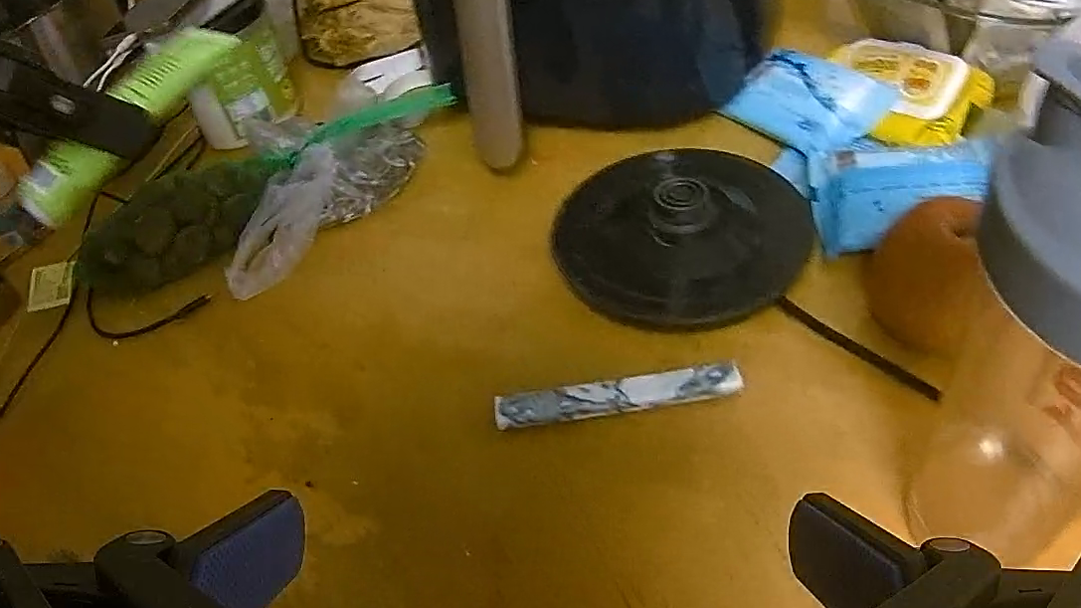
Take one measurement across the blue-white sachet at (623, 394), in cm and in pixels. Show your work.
Real size: about 12.2 cm
Edge pixels: (493, 415), (743, 376)
Apparent size = sqrt((743 - 493)^2 + (415 - 376)^2) = 253 px
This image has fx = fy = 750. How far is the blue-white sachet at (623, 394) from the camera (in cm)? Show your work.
Depth = focal length * real size / apparent size = 750 * 12.2 / 253 = 36.2 cm
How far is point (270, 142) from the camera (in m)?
0.54
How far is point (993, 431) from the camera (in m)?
0.21
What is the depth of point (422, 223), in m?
0.49
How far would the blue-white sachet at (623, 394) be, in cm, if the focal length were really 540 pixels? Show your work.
Depth = focal length * real size / apparent size = 540 * 12.2 / 253 = 26.0 cm
